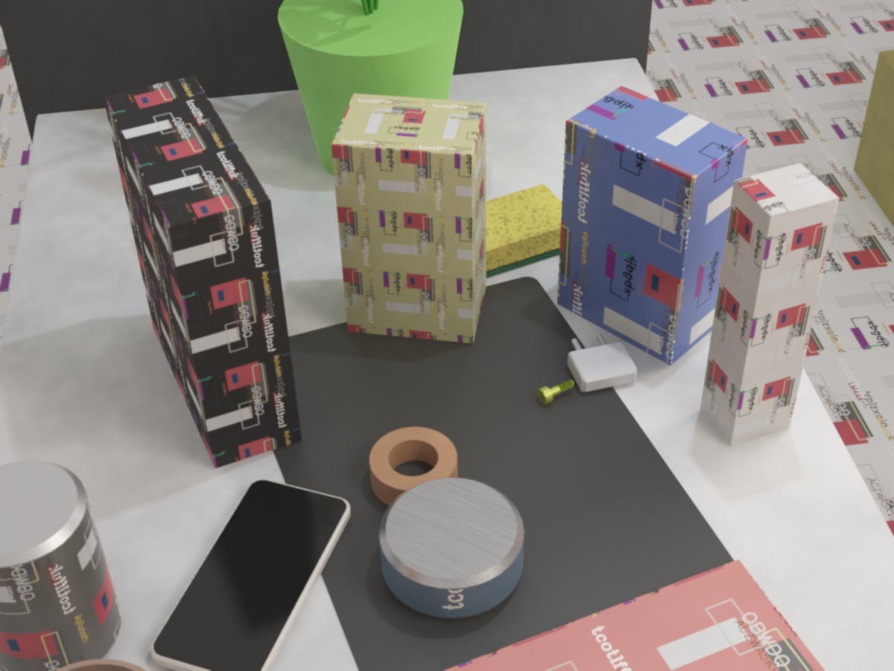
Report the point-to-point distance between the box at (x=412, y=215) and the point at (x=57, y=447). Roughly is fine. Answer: Straight-line distance, the box at (x=412, y=215) to the point at (x=57, y=447): 11 inches.
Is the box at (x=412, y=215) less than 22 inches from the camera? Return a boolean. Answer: false
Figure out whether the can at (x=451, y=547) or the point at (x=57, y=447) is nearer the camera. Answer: Of the point at (x=57, y=447) and the can at (x=451, y=547), the lower depth value goes to the can at (x=451, y=547).
